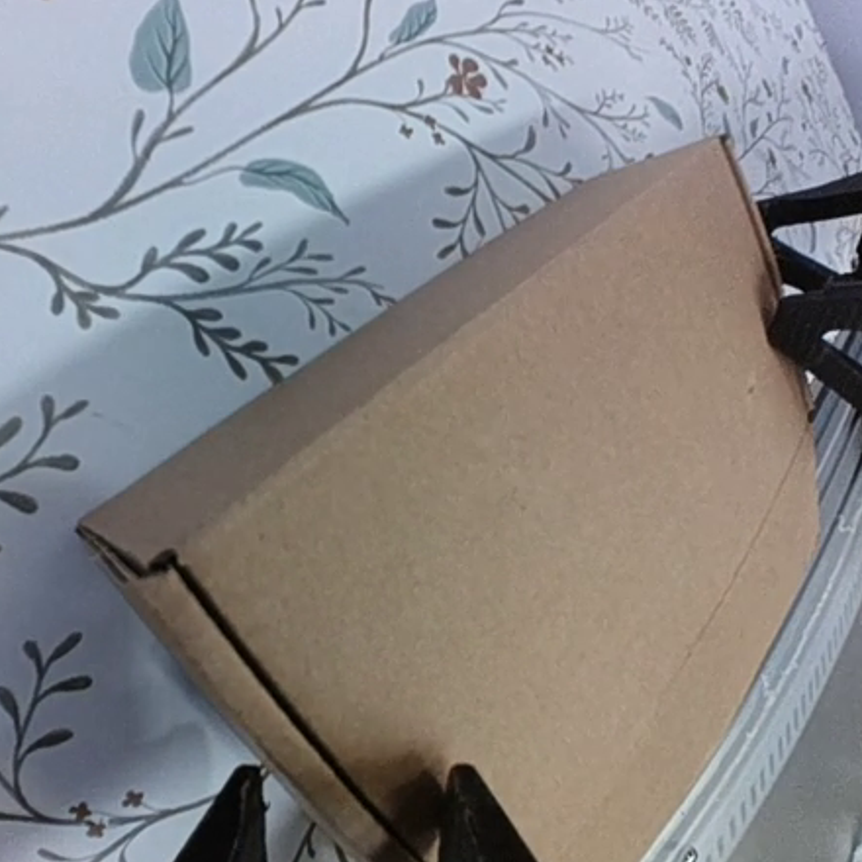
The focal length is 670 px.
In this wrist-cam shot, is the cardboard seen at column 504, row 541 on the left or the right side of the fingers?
right
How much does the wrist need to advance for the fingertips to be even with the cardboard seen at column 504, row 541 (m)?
0.023
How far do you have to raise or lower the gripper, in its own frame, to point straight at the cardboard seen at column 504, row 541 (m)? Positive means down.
-0.032
